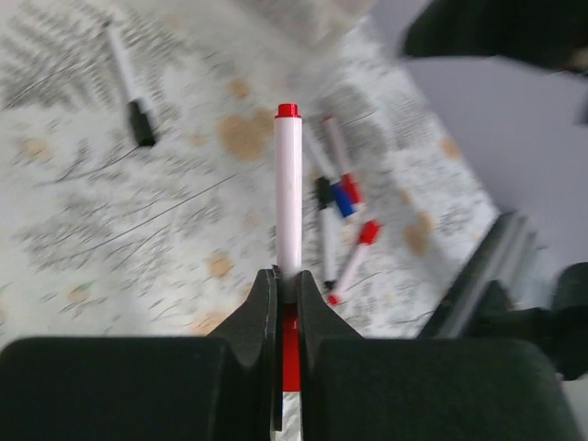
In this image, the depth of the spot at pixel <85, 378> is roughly 0.032m.
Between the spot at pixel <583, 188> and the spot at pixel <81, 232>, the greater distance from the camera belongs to the spot at pixel <583, 188>.
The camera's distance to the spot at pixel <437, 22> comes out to 0.192m.
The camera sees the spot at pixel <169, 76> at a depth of 0.318m.
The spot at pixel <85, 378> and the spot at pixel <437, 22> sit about 0.213m from each other.
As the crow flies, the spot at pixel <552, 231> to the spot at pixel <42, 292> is 0.703m.
